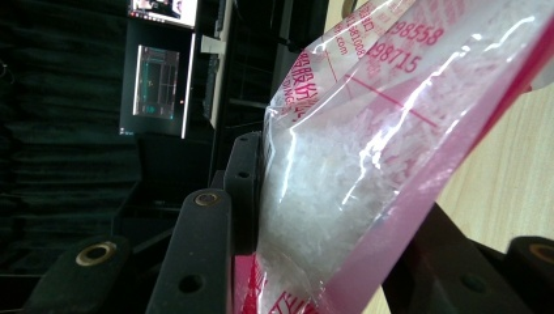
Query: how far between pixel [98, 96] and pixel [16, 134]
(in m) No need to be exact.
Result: It comes to 0.6 m.
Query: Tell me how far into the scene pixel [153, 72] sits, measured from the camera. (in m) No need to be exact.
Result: I'd estimate 1.6 m.
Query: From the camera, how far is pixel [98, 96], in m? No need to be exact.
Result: Somewhere near 1.9 m.
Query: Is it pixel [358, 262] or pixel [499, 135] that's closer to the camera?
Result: I'd say pixel [358, 262].
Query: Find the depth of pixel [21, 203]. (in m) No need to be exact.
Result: I'd say 1.9 m.
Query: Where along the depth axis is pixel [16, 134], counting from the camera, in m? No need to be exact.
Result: Close to 1.8 m.
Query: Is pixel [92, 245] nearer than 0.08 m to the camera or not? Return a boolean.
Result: True
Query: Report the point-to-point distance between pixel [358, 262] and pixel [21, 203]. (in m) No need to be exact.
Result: Estimated: 2.6 m.
